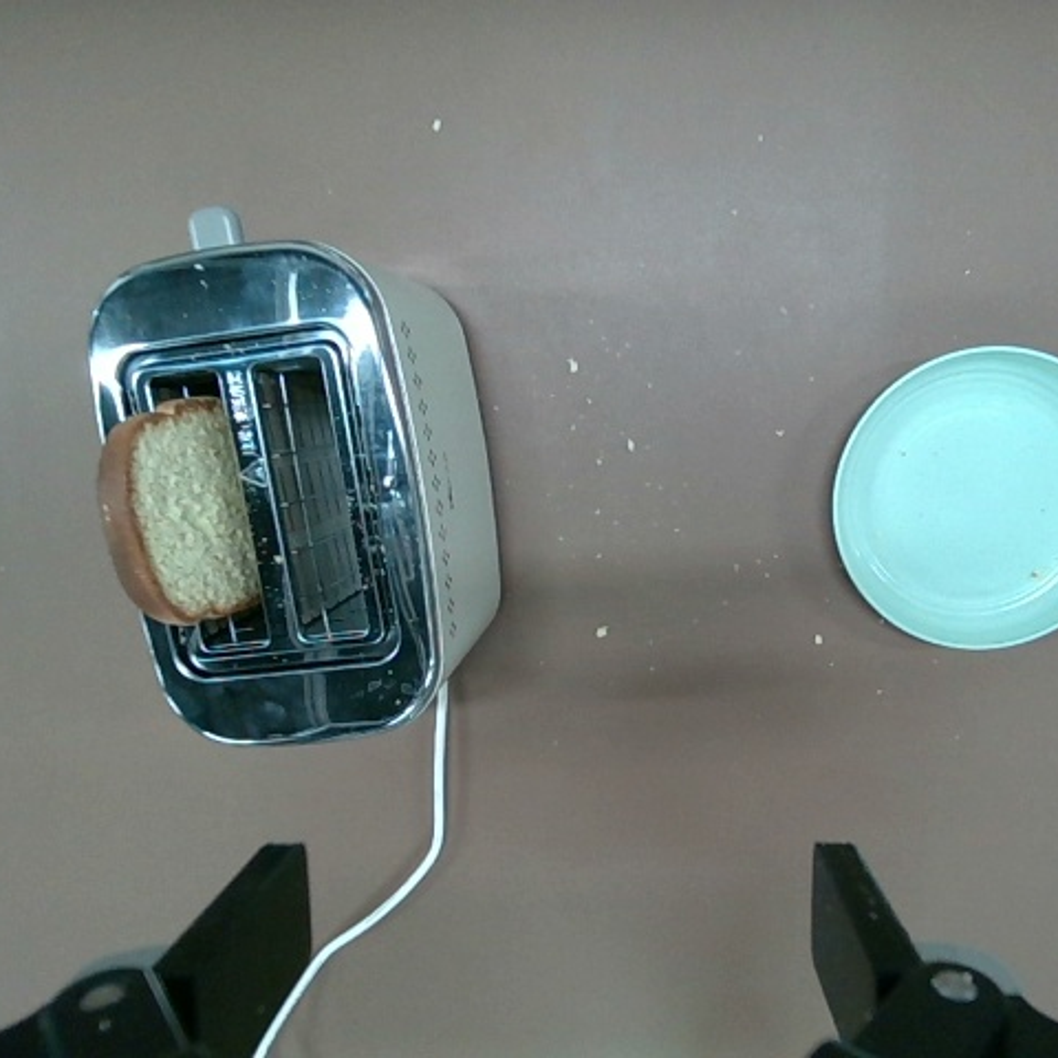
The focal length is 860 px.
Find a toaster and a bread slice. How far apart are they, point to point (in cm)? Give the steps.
Toaster: pixel (333, 362), depth ≈ 40.1 cm
Bread slice: pixel (166, 479), depth ≈ 39.0 cm
Difference in the image plane ≈ 9.2 cm
Depth difference = 40.1 − 39.0 = 1.1 cm
Straight-line distance = √(difference in the image plane² + depth difference²) = √(9.2² + 1.1²) = 9.3 cm
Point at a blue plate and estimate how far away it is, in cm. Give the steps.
Position in the image: (990, 474)
Edges: (922, 366), (1054, 630)
Size in the image = √((1054 − 922)² + (630 − 366)²) = 295 px
Actual size ≈ 19.9 cm
Distance from the camera = focal length × actual size / size in the image = 860 × 19.9 / 295 = 58.0 cm
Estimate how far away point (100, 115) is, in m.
0.561
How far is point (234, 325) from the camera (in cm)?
39.9
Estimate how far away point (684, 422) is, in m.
0.576
